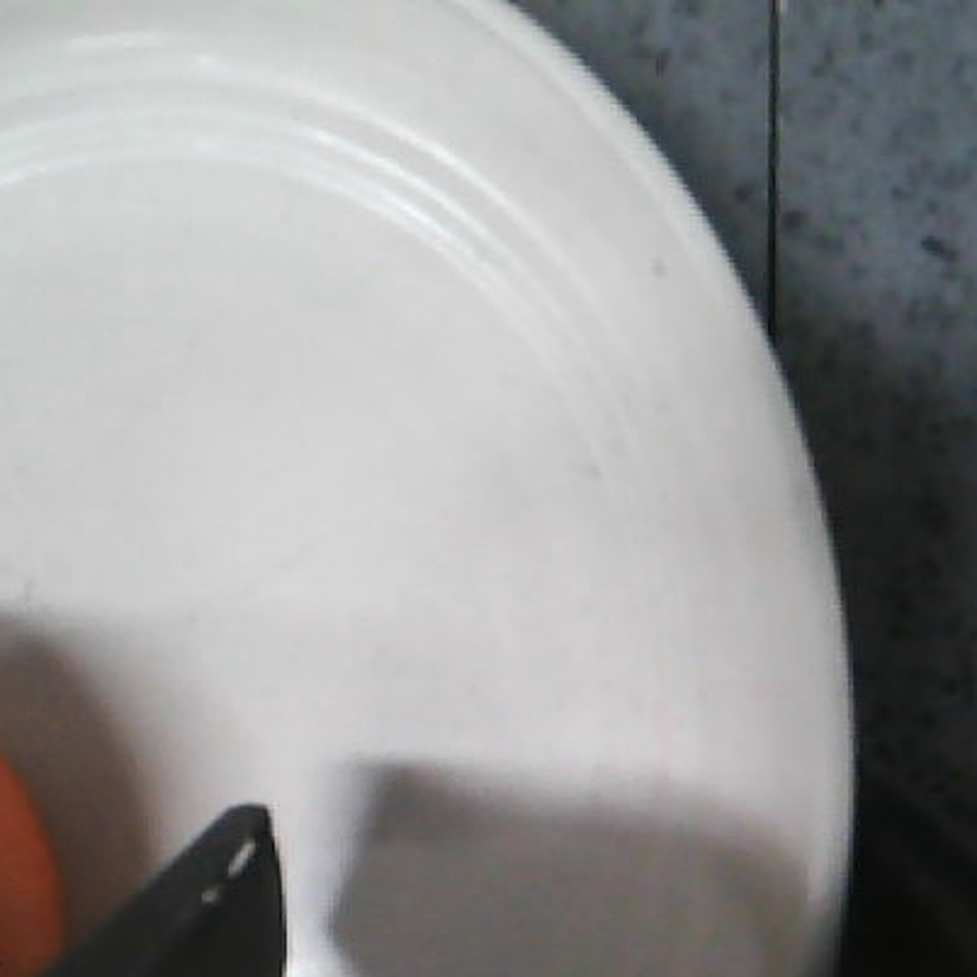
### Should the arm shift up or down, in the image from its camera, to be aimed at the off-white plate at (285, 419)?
up

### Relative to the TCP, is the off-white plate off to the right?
no

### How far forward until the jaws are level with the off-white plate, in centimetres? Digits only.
5

